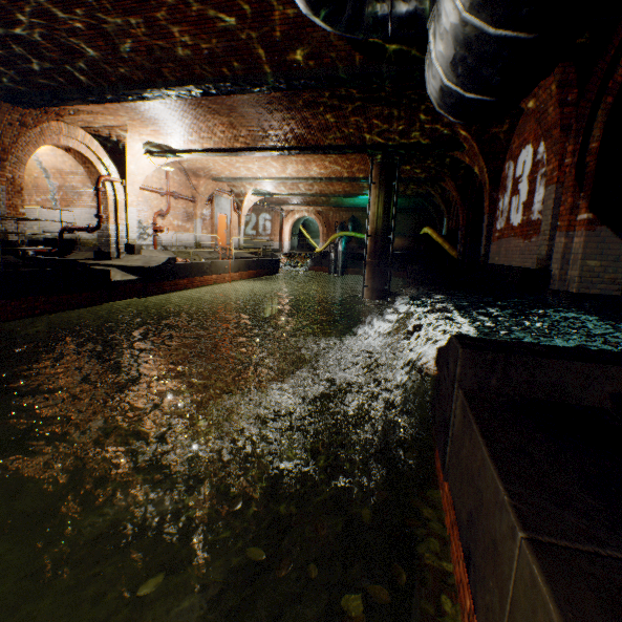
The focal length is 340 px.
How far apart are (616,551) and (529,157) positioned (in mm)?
9208

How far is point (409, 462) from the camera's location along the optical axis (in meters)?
6.96

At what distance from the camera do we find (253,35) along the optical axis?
5.93 meters

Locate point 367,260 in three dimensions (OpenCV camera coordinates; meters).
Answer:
(2.44, -2.17, 14.33)

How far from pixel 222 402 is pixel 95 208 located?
998 centimetres

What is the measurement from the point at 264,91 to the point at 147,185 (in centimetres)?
1022

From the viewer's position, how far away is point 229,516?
7.96 meters

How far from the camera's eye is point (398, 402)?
39.5 feet

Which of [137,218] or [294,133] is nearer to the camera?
[294,133]

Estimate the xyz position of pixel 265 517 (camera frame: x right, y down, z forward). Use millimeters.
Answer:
(-1034, 4747, 7867)

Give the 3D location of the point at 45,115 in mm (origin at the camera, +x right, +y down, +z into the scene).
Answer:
(-7730, -5691, 9718)

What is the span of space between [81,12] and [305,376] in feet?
47.1

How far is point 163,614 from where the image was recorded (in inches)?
232

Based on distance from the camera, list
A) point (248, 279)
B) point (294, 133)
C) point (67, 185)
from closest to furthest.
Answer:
point (294, 133) → point (67, 185) → point (248, 279)

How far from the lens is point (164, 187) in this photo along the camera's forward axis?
53.5 feet

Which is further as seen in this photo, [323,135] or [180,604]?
[323,135]

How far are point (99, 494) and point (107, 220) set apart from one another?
33.5ft

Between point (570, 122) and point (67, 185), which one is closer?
point (570, 122)

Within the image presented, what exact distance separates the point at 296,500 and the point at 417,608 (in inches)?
191

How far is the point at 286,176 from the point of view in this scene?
17006 mm

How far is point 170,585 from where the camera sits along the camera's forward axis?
6365mm

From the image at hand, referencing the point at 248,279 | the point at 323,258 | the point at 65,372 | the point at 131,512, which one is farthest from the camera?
the point at 323,258

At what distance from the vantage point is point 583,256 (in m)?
5.42
